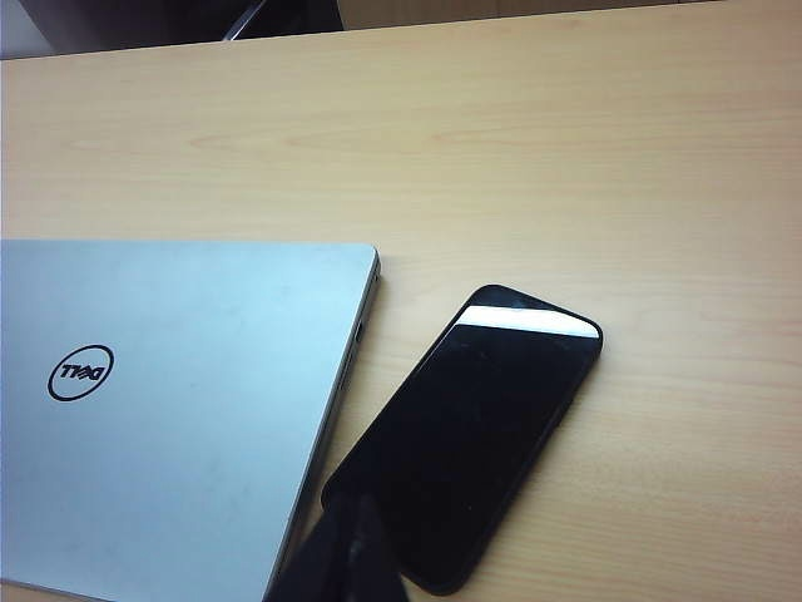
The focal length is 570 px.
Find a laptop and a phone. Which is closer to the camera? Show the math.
Laptop: pixel (173, 370), depth ≈ 33.2 cm
Phone: pixel (446, 454), depth ≈ 27.9 cm
Depths: 27.9 < 33.2
Closer: phone
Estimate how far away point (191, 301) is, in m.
0.37
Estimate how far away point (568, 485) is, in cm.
26.9
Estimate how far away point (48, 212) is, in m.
0.51
